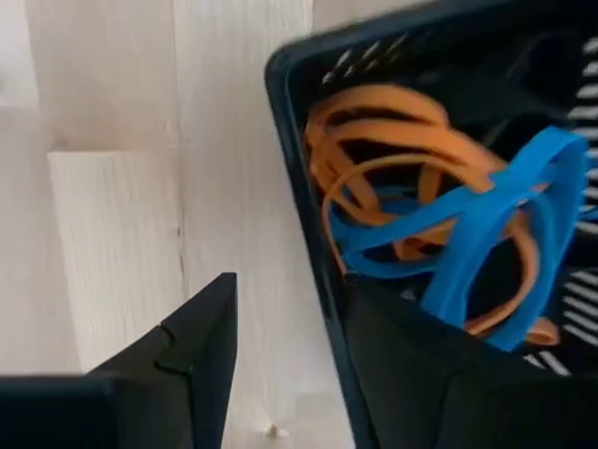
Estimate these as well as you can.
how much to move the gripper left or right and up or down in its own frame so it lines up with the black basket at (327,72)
7 mm right; 55 mm up
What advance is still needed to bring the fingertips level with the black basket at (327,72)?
16 mm
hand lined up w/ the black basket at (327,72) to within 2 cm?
no
